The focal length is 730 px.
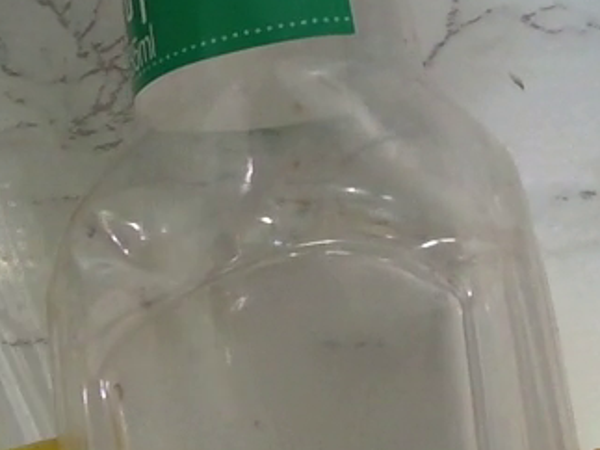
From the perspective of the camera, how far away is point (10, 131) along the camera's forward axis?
5.44 inches

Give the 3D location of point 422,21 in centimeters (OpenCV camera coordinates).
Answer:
(2.1, -3.5, 12.3)

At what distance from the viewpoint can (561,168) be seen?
0.120 m

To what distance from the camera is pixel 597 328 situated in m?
0.120

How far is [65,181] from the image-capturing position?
0.137m

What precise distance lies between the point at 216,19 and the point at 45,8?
0.063m

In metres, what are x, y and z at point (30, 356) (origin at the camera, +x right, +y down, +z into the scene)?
(-0.050, 0.024, 0.140)

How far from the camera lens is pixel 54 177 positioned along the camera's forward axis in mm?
137

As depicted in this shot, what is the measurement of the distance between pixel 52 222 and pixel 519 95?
8.7 centimetres

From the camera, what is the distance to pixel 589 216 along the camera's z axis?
12.0cm

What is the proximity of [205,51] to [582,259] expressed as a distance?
0.072 metres

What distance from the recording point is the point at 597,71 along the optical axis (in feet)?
0.387

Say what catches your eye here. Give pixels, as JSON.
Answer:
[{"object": "small bottle", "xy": [300, 363]}]

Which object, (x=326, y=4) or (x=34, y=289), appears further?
(x=34, y=289)

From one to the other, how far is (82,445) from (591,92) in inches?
3.67

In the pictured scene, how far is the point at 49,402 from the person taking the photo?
140 millimetres
